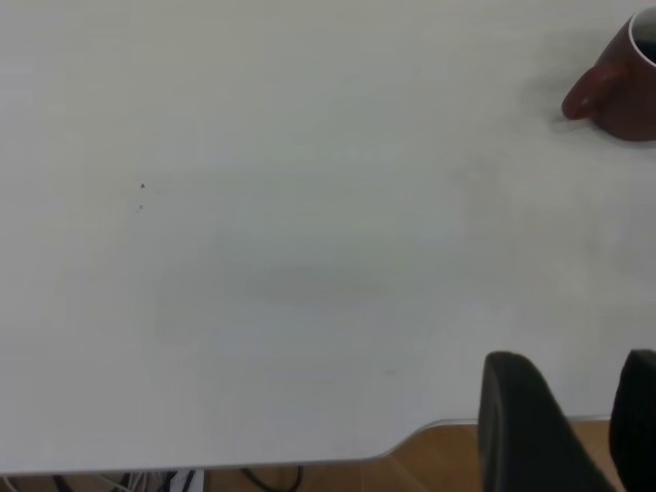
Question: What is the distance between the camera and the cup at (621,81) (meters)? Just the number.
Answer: 0.524

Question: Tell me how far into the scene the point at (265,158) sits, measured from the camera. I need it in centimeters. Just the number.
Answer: 56.6

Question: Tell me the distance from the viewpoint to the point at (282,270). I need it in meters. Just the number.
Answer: 0.519

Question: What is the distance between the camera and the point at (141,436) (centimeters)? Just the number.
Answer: 46.1

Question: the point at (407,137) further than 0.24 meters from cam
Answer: yes

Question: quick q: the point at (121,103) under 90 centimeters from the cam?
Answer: yes

